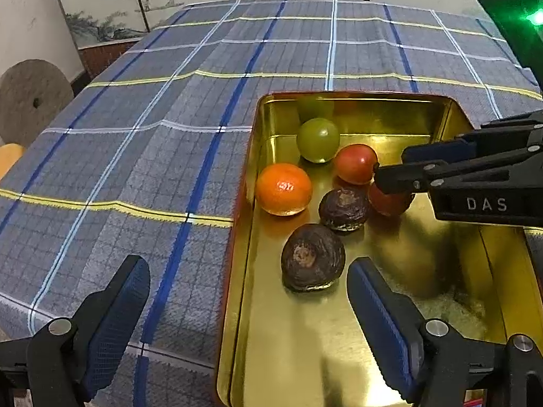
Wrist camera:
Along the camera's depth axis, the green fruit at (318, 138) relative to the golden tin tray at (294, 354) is farther.
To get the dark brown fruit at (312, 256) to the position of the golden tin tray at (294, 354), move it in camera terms 11 mm to the left, 56 mm down and 19 mm back.
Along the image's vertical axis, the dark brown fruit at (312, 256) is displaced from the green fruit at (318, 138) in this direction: down.
